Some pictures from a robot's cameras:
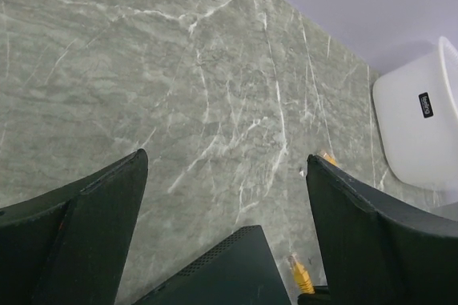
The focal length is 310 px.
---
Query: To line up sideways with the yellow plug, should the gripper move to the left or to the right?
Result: right
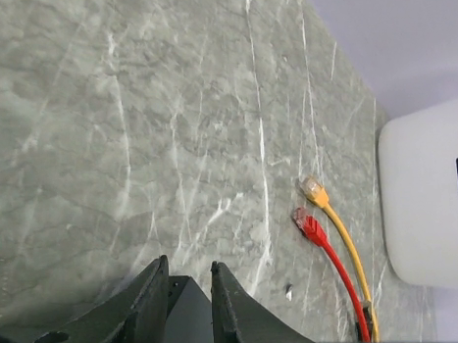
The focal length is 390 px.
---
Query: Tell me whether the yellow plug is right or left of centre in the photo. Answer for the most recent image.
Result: right
